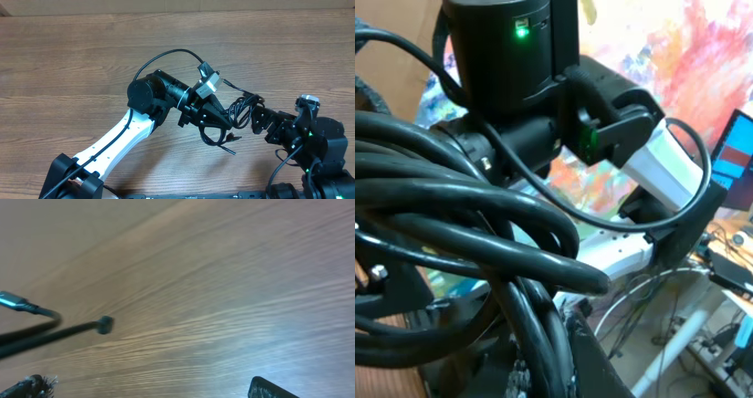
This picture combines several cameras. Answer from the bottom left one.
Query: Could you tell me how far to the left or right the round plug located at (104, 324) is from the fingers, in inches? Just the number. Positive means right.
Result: -4.8
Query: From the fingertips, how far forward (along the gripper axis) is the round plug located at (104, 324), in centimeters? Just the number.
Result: 38.9
